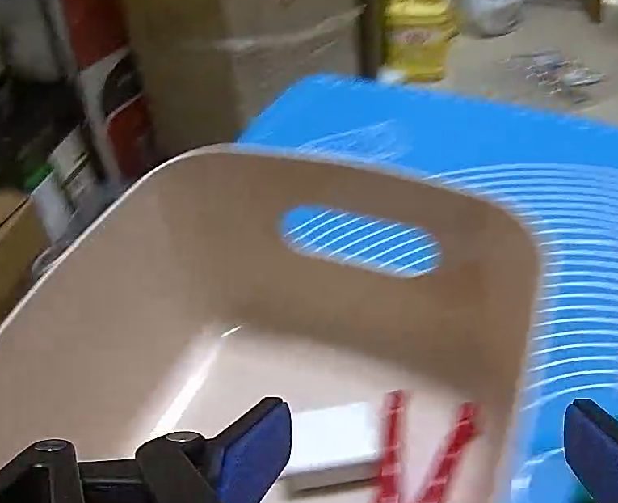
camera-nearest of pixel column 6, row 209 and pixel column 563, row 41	pixel column 6, row 209
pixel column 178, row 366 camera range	0.346 m
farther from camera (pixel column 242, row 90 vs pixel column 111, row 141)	pixel column 111, row 141
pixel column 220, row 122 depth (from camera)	1.048 m
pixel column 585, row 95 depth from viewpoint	1.345 m
